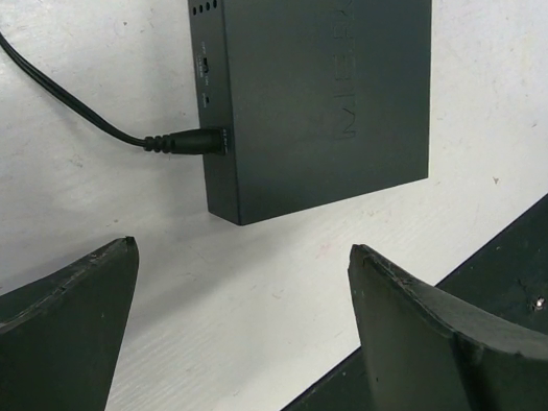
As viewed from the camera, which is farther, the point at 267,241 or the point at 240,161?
the point at 267,241

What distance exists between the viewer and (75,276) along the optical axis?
0.11 metres

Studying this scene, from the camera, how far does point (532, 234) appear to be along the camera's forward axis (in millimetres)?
327

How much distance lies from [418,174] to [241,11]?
107 mm

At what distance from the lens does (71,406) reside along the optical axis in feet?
0.33

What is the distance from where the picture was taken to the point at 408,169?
0.20m

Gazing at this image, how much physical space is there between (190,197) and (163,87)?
0.04m

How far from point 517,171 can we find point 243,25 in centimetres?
23.3

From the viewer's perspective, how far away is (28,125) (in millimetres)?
135

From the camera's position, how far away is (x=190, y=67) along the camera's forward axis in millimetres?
160

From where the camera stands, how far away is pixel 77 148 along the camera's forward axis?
0.14 m

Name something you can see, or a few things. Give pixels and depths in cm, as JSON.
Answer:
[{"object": "switch", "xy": [317, 69], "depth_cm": 16.1}, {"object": "black barrel connector", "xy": [187, 141], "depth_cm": 14.8}]

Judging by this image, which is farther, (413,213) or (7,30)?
(413,213)

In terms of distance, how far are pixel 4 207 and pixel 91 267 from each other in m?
0.05

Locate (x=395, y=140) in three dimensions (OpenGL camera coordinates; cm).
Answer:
(5.0, 2.7, -19.0)

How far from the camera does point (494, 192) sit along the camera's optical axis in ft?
0.94

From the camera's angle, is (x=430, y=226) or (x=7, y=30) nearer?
(x=7, y=30)

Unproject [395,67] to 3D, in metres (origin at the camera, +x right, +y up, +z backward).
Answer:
(0.048, 0.056, -0.182)
